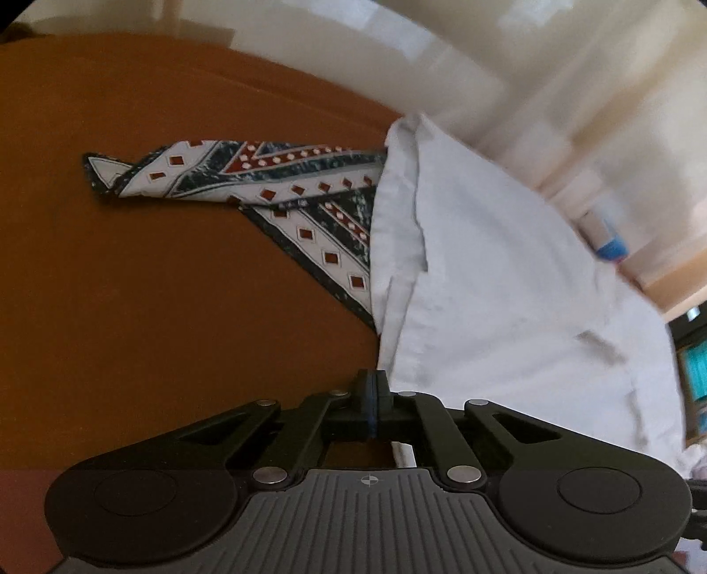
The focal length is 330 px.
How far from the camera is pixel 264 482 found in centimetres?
5.9

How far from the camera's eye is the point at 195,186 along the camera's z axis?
0.172 meters

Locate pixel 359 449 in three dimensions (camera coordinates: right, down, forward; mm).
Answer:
(-3, 71, 148)

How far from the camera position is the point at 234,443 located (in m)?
0.071

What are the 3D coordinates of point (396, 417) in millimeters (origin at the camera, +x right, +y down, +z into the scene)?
(9, 35, 95)

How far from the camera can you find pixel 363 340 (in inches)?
7.66

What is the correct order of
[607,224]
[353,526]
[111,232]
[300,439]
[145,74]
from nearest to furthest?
[353,526] < [300,439] < [111,232] < [145,74] < [607,224]

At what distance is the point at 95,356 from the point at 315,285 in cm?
12.8

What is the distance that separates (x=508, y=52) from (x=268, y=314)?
14.52 inches

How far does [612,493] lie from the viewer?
4.5 centimetres

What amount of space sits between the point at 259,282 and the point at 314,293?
0.108 ft

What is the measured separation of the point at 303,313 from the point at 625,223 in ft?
2.429

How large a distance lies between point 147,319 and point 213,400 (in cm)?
5.0

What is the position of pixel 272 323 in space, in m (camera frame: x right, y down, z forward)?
(-0.049, 0.012, 0.171)

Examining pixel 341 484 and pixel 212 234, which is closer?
pixel 341 484

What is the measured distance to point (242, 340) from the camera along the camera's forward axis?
158 mm

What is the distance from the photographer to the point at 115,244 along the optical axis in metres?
0.135

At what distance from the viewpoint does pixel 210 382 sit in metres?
0.138

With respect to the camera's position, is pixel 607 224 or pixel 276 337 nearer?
pixel 276 337

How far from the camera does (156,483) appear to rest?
52 mm

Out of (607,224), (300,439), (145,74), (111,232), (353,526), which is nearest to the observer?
(353,526)

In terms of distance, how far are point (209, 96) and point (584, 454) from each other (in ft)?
1.062

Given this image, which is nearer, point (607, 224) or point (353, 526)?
point (353, 526)
